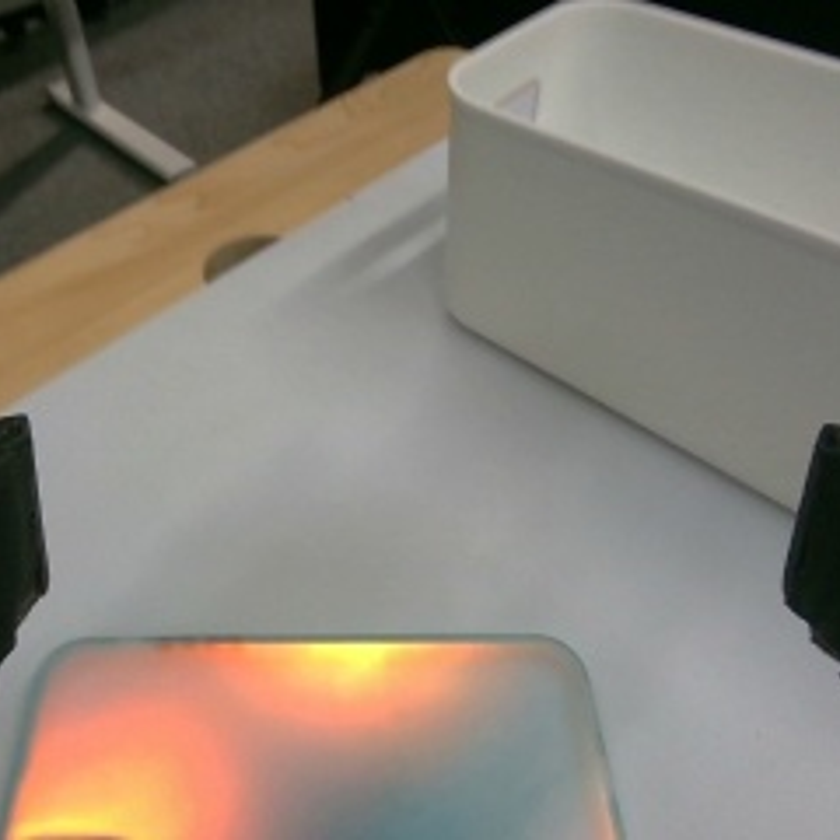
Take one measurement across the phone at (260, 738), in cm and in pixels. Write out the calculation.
Actual span ~ 14.8 cm
Endpoints: (26, 738), (600, 738)
Span in the image = 600 - 26 = 574 px
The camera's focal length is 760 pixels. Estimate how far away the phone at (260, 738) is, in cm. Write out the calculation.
Depth = focal length * actual span / span in the image = 760 * 14.8 / 574 = 19.6 cm
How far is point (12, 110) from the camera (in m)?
1.692
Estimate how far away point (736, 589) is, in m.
0.224
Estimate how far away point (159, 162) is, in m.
1.499
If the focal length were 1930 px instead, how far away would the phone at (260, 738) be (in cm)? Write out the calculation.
Depth = focal length * actual span / span in the image = 1930 * 14.8 / 574 = 49.8 cm
